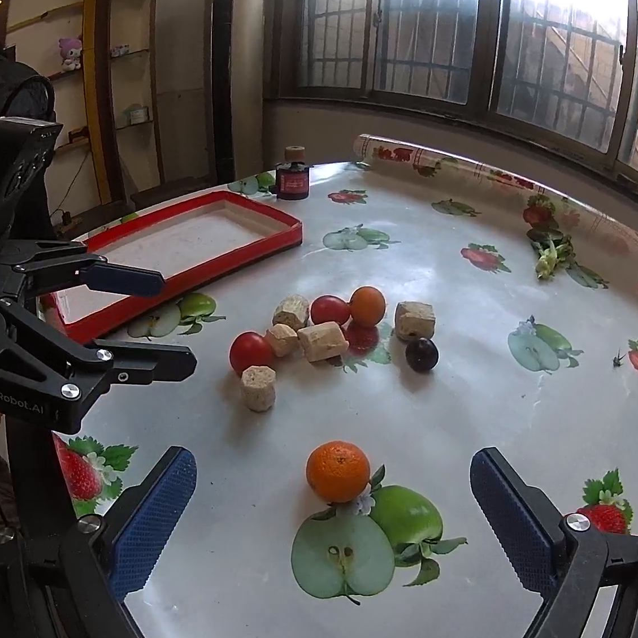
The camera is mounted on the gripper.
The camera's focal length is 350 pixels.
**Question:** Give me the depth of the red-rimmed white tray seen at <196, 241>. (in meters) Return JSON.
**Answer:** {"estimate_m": 0.423}

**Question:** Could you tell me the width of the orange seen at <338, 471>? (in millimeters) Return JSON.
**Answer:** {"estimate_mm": 36}

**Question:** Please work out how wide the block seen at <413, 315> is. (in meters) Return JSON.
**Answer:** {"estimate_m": 0.033}

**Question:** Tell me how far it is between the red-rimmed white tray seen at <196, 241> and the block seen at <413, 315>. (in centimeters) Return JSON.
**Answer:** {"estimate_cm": 30.8}

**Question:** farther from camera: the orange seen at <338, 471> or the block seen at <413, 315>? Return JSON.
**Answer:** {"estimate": "block"}

